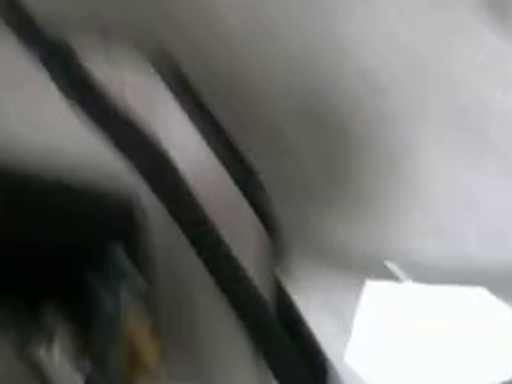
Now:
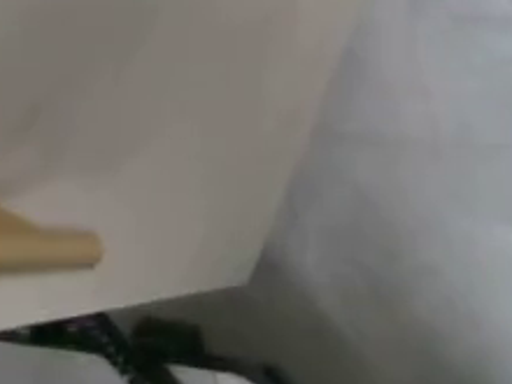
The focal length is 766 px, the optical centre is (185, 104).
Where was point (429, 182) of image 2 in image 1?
out of view
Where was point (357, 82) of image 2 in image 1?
out of view
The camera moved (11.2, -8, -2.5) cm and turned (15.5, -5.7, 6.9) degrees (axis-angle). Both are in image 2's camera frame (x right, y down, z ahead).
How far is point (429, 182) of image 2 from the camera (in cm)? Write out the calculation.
Match in image 1: out of view, so can't triangulate
Depth ≈ 71.3 cm
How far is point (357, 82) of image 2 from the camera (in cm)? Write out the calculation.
Match in image 1: out of view, so can't triangulate
Depth ≈ 75.3 cm
